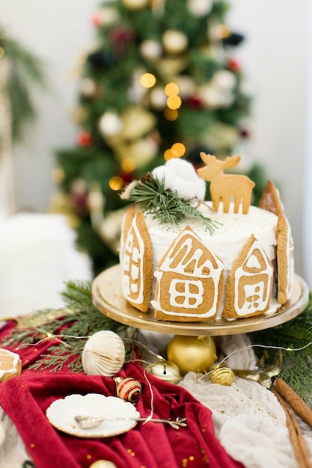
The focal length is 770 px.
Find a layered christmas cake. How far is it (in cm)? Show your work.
Location: (205, 244)
Opposite edges: (126, 215), (293, 275)
Span in the image = sqrt((293 - 126)^2 + (275 - 215)^2) = 177 px
True span ≈ 23.8 cm
Depth = focal length * true span / span in the image = 770 * 23.8 / 177 = 103.5 cm
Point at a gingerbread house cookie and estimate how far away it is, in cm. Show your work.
Location: (137, 264)
Opposite edges: (137, 213), (139, 309)
Span in the image = sqrt((139 - 137)^2 + (309 - 213)^2) = 96 px
True span ≈ 13.0 cm
Depth = focal length * true span / span in the image = 770 * 13.0 / 96 = 104.3 cm
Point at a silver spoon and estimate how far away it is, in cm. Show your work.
Location: (98, 421)
Opposite edges: (75, 421), (186, 424)
Span in the image = sqrt((186 - 75)^2 + (424 - 421)^2) = 111 px
True span ≈ 13.1 cm
Depth = focal length * true span / span in the image = 770 * 13.1 / 111 = 90.9 cm
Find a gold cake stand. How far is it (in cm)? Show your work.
Location: (212, 327)
Opposite edges: (93, 303), (298, 314)
Span in the image = sqrt((298 - 93)^2 + (314 - 303)^2) = 205 px
True span ≈ 27.6 cm
Depth = focal length * true span / span in the image = 770 * 27.6 / 205 = 103.7 cm
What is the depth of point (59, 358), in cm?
107.3
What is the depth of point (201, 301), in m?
0.992
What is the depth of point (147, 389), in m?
0.995
